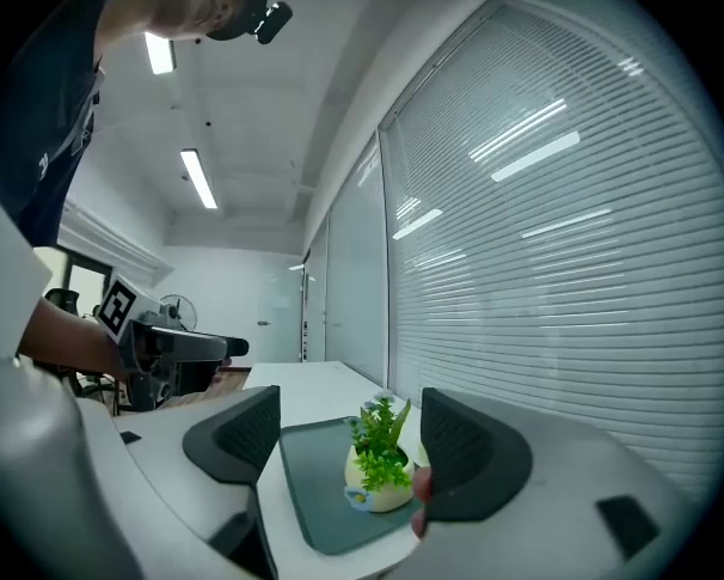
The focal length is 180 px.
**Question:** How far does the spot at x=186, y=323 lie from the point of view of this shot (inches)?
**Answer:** 80.8 in

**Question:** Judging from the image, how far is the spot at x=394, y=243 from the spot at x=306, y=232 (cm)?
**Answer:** 274.2 cm

